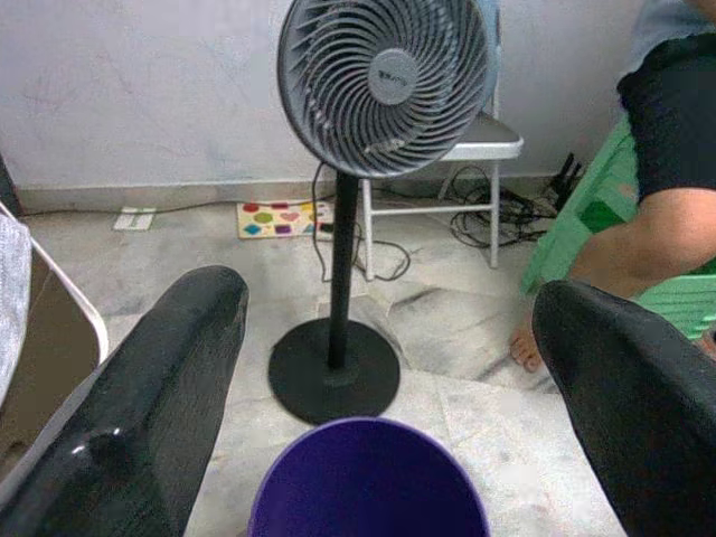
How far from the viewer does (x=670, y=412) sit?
0.062 metres

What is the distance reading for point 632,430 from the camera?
0.228 feet

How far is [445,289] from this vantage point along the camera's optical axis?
125.0 cm

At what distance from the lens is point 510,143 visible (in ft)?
3.708

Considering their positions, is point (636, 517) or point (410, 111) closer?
point (636, 517)

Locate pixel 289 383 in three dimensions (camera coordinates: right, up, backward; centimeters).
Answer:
(-15.0, -24.0, -95.2)

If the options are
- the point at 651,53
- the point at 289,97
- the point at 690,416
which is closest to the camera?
the point at 690,416

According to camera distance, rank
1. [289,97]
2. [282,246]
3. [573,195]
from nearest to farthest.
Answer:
1. [289,97]
2. [573,195]
3. [282,246]

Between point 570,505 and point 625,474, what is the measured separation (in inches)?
37.48

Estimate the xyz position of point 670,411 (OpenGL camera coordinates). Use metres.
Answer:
(0.042, -0.020, -0.062)

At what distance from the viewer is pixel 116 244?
123.5 centimetres

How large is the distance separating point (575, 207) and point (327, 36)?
83.6 cm

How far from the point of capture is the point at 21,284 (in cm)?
24.5

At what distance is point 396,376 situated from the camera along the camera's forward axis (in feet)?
3.273

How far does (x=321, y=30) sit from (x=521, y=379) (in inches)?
34.23

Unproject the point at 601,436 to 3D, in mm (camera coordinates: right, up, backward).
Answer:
(41, -29, -78)

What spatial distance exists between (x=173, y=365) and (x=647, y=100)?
3.276 ft

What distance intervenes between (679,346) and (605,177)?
1.120 metres

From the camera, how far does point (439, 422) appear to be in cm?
94.8

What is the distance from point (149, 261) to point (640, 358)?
4.212 ft

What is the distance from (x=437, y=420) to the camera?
950 mm

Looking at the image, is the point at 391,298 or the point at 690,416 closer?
the point at 690,416

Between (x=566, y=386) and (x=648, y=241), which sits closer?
(x=566, y=386)
